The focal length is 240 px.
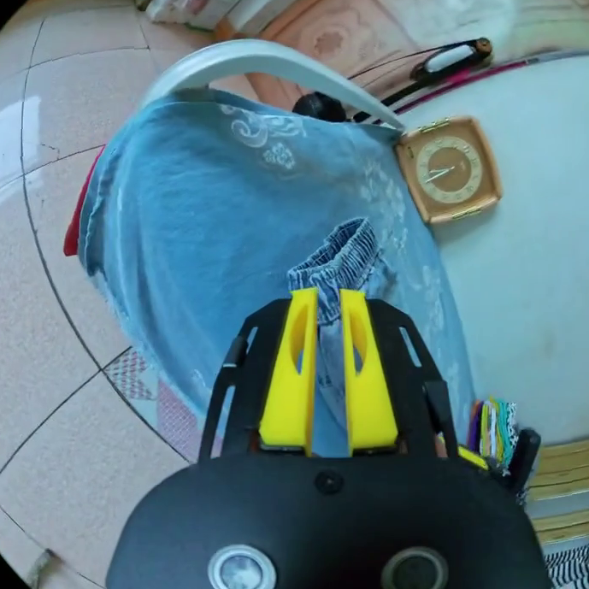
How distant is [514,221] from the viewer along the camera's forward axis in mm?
836

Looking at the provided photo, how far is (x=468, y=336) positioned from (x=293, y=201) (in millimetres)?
1466

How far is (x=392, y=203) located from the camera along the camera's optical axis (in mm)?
790

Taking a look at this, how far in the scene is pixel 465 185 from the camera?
869 mm

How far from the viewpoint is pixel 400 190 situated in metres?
0.897

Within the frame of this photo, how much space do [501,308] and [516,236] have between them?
17.55 inches

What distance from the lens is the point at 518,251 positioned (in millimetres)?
882

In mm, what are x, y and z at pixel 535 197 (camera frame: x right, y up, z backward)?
(1125, 485, -711)

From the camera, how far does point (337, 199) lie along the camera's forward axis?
0.521 m

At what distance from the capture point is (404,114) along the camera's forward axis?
83.9 centimetres

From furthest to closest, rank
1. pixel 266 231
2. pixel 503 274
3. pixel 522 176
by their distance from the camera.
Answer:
pixel 503 274
pixel 522 176
pixel 266 231

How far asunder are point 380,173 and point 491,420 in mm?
1566

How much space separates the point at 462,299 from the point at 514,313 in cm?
34.4

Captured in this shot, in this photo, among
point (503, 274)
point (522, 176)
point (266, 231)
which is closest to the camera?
point (266, 231)

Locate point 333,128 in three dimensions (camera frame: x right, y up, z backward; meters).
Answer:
(0.095, 0.463, -0.574)

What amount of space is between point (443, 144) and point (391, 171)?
310mm

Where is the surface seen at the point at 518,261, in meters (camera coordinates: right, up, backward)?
(1.165, 0.189, -0.901)

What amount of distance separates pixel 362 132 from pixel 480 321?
1259 mm

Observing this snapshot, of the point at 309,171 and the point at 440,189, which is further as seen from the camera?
the point at 440,189

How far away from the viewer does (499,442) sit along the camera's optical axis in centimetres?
90.8

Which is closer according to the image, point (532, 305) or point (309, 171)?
point (309, 171)

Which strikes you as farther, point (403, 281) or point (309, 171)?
point (403, 281)

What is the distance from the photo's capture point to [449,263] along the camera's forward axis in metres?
1.153
